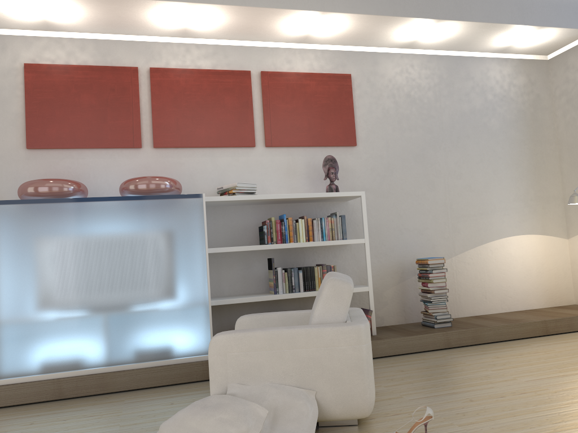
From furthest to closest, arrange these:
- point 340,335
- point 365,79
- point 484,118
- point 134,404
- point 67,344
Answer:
1. point 484,118
2. point 365,79
3. point 67,344
4. point 134,404
5. point 340,335

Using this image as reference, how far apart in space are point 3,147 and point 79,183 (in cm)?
91

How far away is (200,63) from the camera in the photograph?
506 cm

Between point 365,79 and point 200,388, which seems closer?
point 200,388

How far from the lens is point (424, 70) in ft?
18.8

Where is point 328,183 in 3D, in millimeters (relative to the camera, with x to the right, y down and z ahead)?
(415, -350, 5300)

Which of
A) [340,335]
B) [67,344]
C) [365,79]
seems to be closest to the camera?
[340,335]

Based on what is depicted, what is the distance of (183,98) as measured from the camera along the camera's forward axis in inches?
195

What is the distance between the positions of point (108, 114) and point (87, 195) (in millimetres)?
882

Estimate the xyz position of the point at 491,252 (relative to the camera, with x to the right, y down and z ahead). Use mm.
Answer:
(2333, 412, 5754)

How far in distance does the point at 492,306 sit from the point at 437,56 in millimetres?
2947

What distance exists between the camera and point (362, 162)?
214 inches

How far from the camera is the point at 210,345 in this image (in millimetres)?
2811

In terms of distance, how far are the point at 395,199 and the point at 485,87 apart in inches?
72.1

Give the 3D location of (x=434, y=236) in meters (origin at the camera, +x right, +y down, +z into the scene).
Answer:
(1.62, 0.22, 5.58)

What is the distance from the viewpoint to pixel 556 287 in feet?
19.5

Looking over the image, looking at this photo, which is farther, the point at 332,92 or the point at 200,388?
the point at 332,92

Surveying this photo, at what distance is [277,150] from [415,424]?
3218 mm

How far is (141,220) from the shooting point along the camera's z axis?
4.11 meters

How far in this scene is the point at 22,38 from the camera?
4.64 metres

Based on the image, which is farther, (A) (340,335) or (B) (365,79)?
(B) (365,79)

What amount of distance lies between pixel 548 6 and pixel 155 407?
5.52m

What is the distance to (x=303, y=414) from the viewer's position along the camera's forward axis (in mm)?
2648
